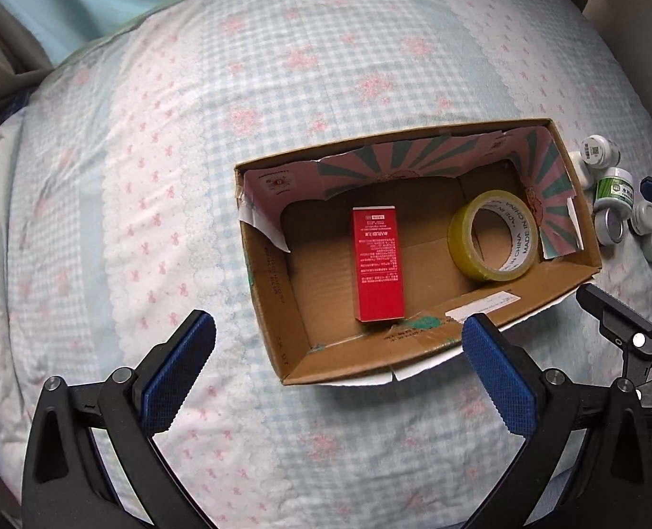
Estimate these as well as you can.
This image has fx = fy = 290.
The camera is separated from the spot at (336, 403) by 29.1 cm.
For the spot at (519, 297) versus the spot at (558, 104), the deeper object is the spot at (558, 104).
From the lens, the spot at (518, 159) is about 27.9 cm away.
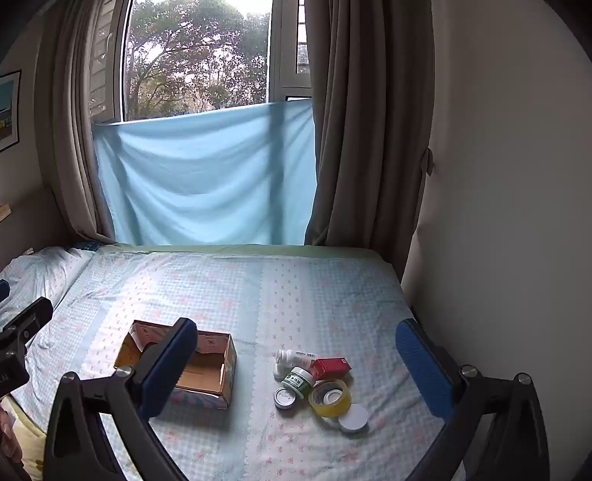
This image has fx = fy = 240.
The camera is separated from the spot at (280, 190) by 114.7 cm.
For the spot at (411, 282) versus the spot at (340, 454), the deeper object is the spot at (411, 282).
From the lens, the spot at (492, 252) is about 49.9 cm away.
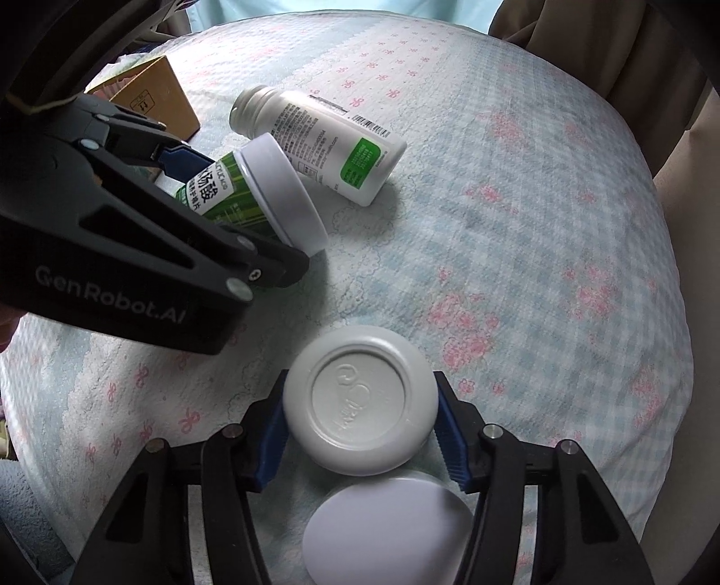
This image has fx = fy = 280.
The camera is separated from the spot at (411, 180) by 16.8 cm.
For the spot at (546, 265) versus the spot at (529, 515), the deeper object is the spot at (546, 265).
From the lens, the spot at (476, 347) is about 13.5 cm away.
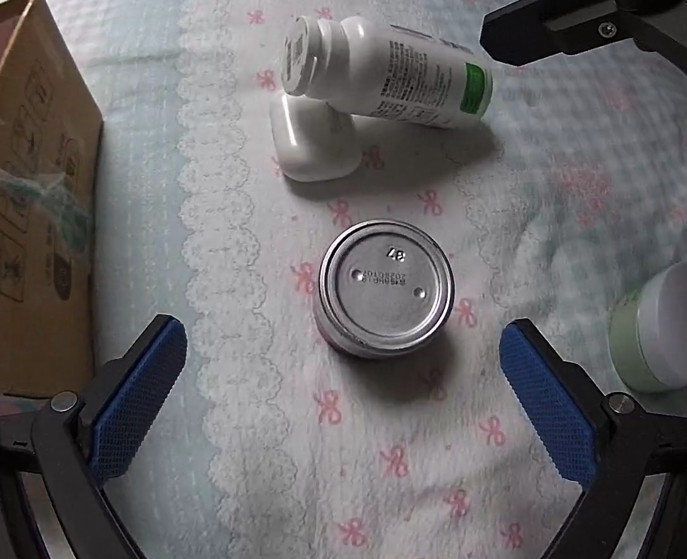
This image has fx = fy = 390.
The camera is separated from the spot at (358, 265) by 14.7 cm.
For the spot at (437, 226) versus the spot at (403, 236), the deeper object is the spot at (437, 226).
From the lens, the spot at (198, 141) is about 19.5 cm away.
